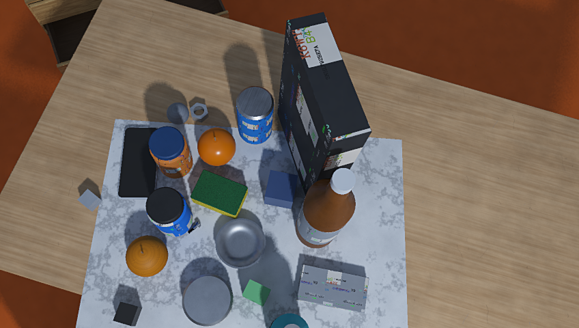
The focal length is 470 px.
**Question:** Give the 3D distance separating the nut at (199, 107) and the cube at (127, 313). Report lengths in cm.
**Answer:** The distance separating the nut at (199, 107) and the cube at (127, 313) is roughly 40.0 cm.

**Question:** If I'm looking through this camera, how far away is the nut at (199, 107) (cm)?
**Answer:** The estimated depth of the nut at (199, 107) from the camera is 93.4 cm.

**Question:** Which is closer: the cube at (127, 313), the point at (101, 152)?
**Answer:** Of the point at (101, 152) and the cube at (127, 313), the one nearer the lens is the cube at (127, 313).

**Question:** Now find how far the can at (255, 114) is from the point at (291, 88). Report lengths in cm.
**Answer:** The straight-line distance between the point at (291, 88) and the can at (255, 114) is 9.4 cm.

